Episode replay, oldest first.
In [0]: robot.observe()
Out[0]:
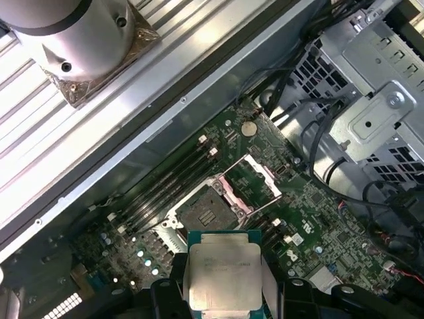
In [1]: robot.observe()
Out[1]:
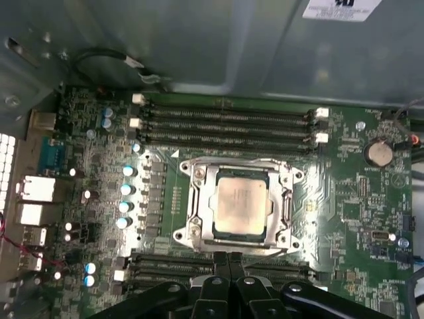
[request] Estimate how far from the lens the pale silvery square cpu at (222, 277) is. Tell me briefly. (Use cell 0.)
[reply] Roughly 15.3 centimetres.
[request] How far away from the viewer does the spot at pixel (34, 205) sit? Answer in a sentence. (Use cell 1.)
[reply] The spot at pixel (34, 205) sits about 18.5 centimetres away.
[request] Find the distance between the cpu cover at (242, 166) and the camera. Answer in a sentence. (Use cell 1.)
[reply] It's 21.4 centimetres away.
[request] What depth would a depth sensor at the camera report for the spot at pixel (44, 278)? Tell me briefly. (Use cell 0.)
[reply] Looks like 24.1 centimetres.
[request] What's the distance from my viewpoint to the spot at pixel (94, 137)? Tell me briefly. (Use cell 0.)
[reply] 36.7 centimetres, roughly.
